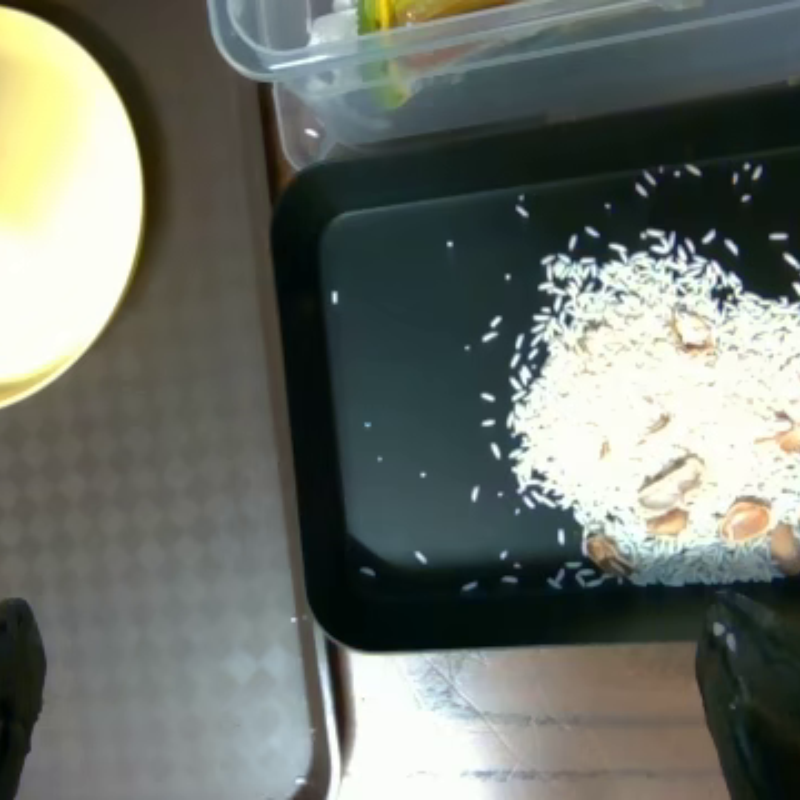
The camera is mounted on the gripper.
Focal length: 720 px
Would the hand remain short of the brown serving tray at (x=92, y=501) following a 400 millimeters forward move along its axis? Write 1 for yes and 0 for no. 0
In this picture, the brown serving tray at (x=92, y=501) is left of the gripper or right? left
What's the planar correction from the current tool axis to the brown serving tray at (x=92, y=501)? 123 millimeters to the left, 110 millimeters down
